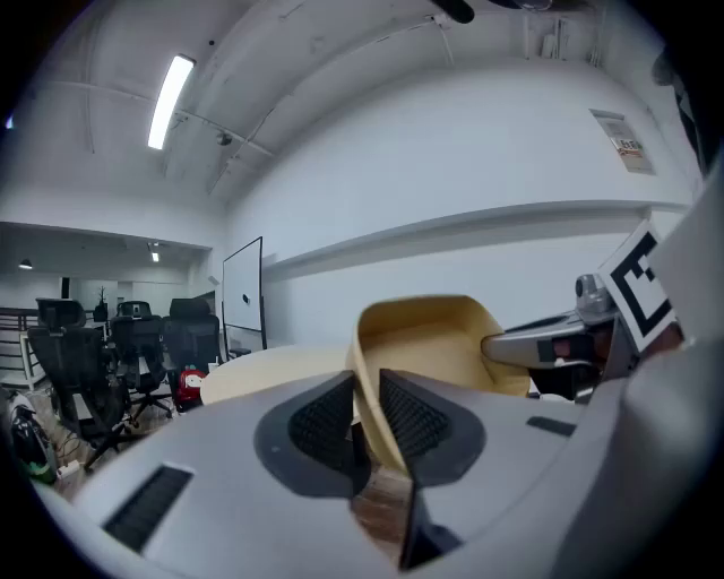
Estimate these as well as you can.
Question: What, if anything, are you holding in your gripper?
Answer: I'm holding the edge of a tan-yellow, open container between my dark fingers.

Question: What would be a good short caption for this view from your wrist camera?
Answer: A gripper grasps the edge of a yellow container in a white-walled room with office chairs in the background.

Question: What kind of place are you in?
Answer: An indoor office or workshop space

Question: I wonder if the spot at pixel column 221, row 310 is further away from the camera than the container located at column 437, row 346.
Answer: yes

